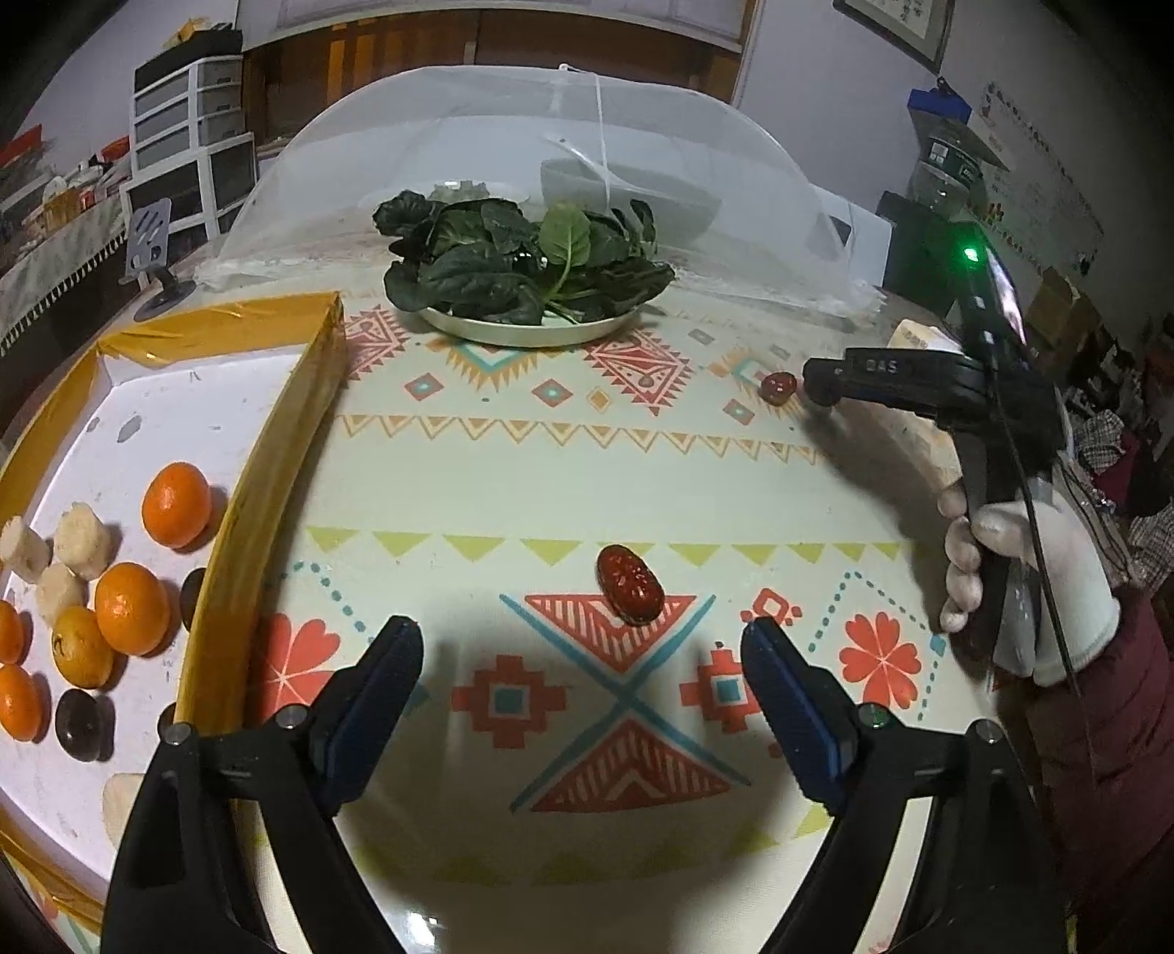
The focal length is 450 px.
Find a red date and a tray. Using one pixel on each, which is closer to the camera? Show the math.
Red date: pixel (625, 577), depth ~ 15.6 cm
Tray: pixel (230, 389), depth ~ 20.5 cm
Comparison: 15.6 < 20.5
Answer: red date
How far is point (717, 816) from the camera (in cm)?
11.9
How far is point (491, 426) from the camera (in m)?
0.219
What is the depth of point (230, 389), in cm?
20.5
